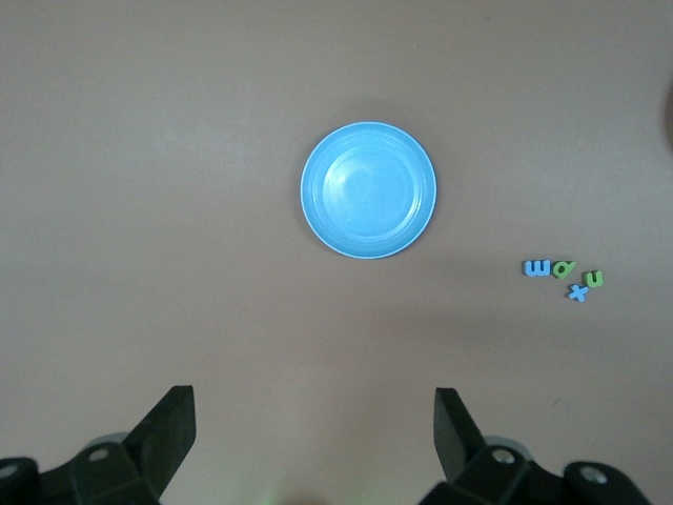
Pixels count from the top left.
(1) Any idea how wide the blue plate is?
(A) 0.407 meters
(B) 0.200 meters
Solution: B
(2) What depth would a depth sensor at the camera report for the blue plate?
(A) 1.021 meters
(B) 0.618 meters
Solution: B
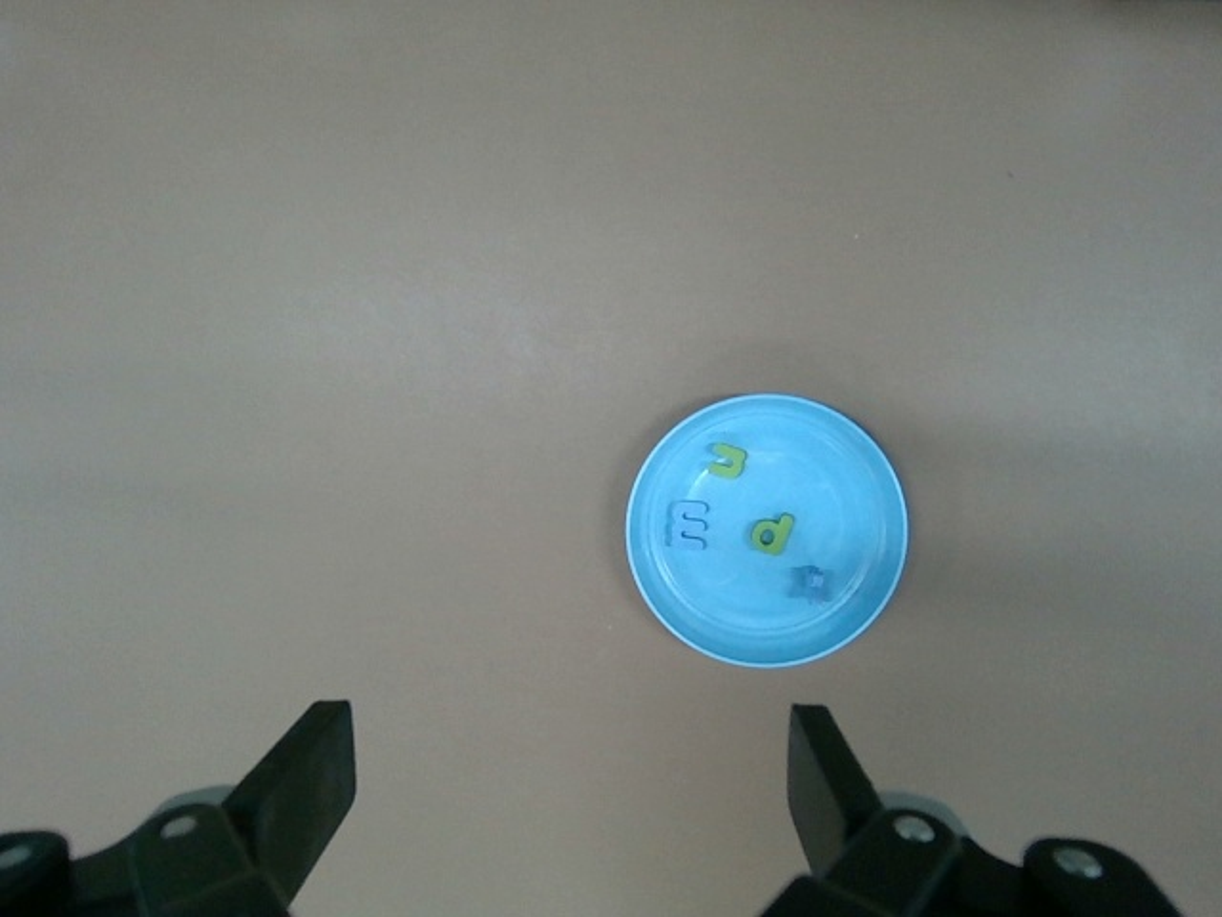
(3) What depth would a depth sensor at the camera report for the blue plate?
(A) 0.553 meters
(B) 0.261 meters
(C) 0.123 meters
Solution: A
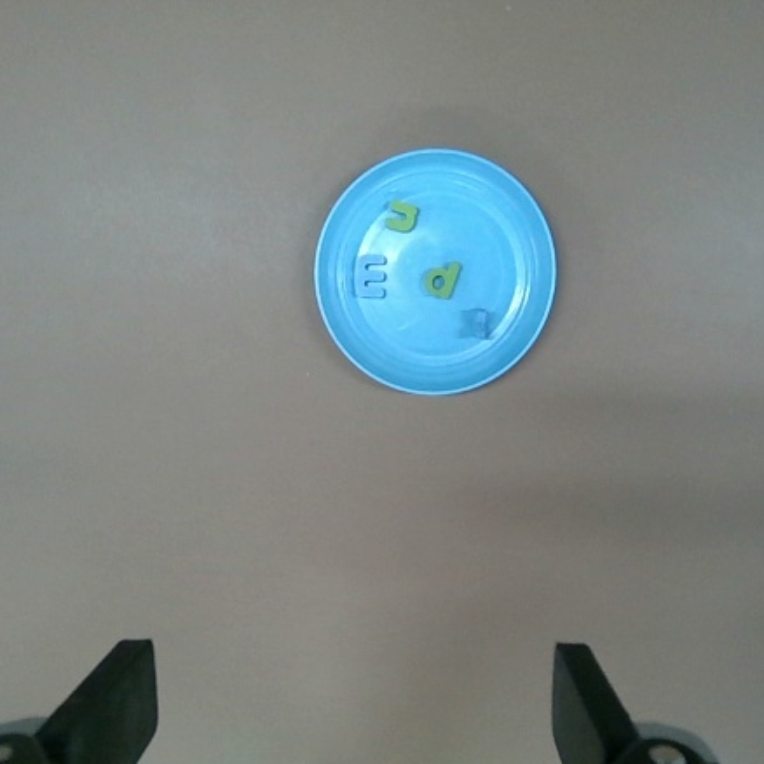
(4) What depth would a depth sensor at the camera report for the blue plate?
(A) 0.289 meters
(B) 2.287 meters
(C) 0.576 meters
(D) 1.148 meters
Solution: C
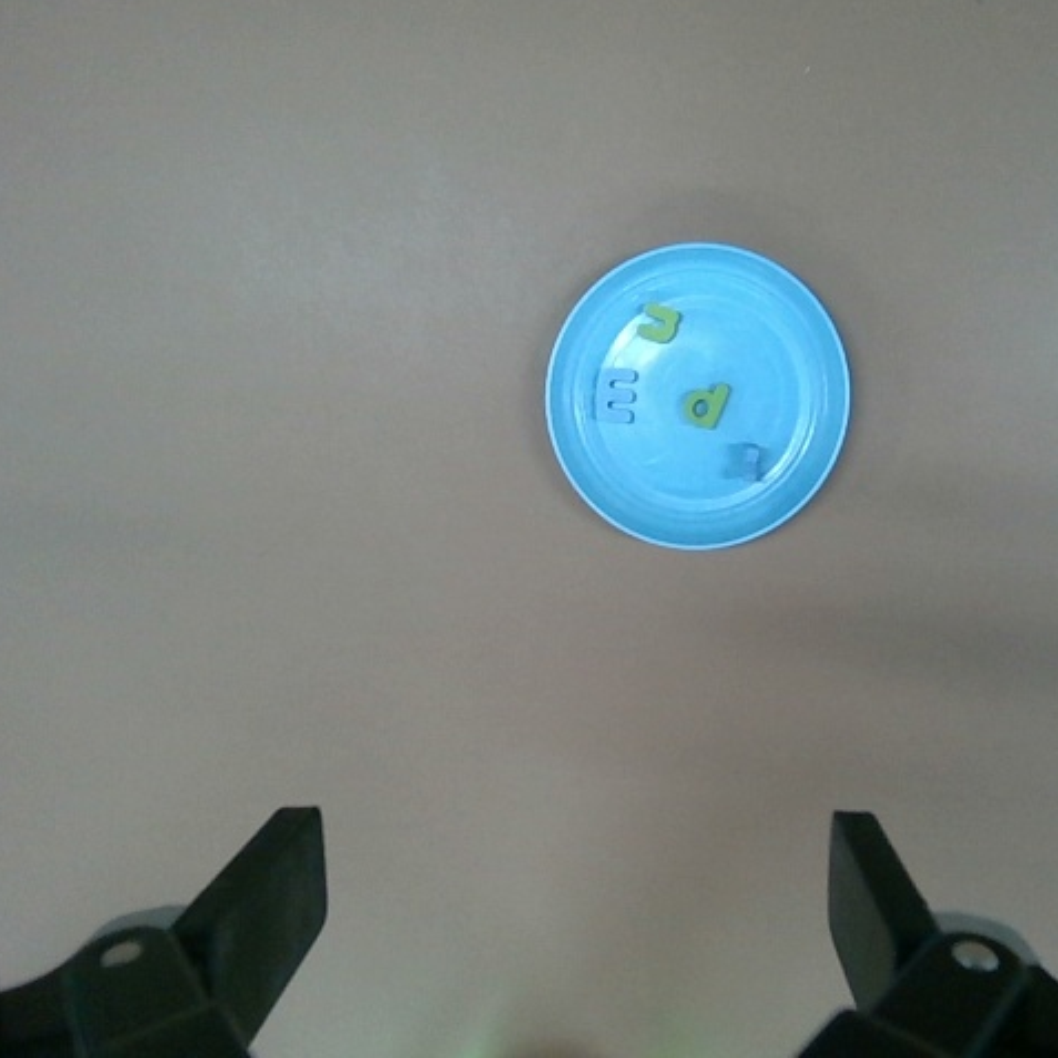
(5) What depth would a depth sensor at the camera report for the blue plate?
(A) 1.259 meters
(B) 0.583 meters
Solution: B
